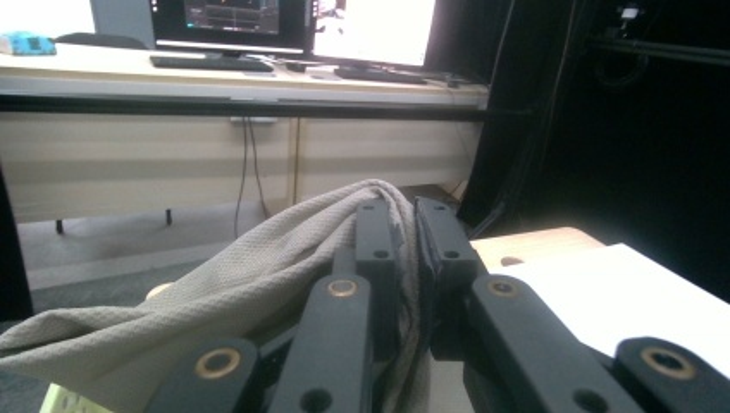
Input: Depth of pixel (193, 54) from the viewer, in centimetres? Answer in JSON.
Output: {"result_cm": 149.3}
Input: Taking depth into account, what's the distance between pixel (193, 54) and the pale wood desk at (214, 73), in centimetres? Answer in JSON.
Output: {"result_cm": 29.2}
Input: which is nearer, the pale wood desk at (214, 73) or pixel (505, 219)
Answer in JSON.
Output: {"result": "pale wood desk at (214, 73)"}
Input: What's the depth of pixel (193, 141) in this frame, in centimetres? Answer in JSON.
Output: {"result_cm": 130.2}
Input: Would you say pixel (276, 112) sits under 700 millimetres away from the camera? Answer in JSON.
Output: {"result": false}
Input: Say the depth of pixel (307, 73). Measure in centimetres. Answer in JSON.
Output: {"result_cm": 158.3}
